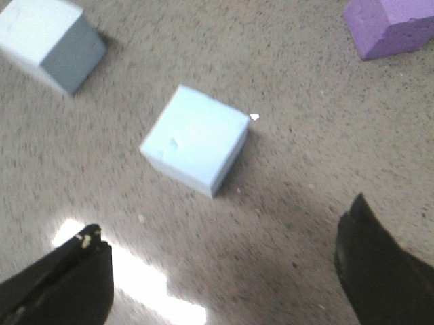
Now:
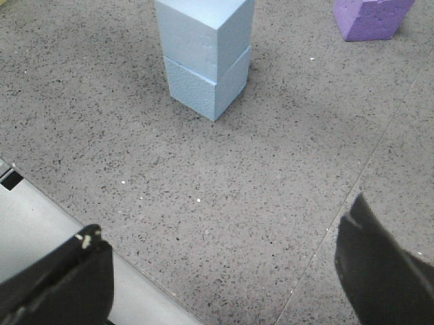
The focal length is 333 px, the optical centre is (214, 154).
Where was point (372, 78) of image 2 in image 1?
[399, 113]
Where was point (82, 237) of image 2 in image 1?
on the gripper
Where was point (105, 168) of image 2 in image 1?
hidden
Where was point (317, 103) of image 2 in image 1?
[334, 157]
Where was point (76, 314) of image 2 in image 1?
on the gripper
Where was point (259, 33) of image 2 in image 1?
[254, 61]
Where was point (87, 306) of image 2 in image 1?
on the gripper
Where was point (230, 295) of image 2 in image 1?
out of view
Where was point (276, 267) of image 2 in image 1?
out of view
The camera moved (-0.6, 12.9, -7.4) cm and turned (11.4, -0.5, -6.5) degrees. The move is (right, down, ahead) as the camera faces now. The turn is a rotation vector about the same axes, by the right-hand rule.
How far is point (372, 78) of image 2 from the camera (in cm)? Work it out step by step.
In image 1: (399, 113)
Lens distortion: small
Without the rotation = (399, 113) rotated by (-11.4, 0.5, 6.5) degrees = (403, 201)
Parallax in y = 201 - 78 = 123 px
Pixels from centre = 201 - 154 = 47 px
Depth = (focal length * move down - pixels from centre * move ahead) / parallax = (333 * 12.9 - 47 * (-7.4)) / 123 = (4295.7 - (-347.8)) / 123 = 4643.5 / 123 = 37.8 cm
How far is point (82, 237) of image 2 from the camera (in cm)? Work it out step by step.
In image 1: it moves with the camera, so can't triangulate
Depth ~ 10.1 cm
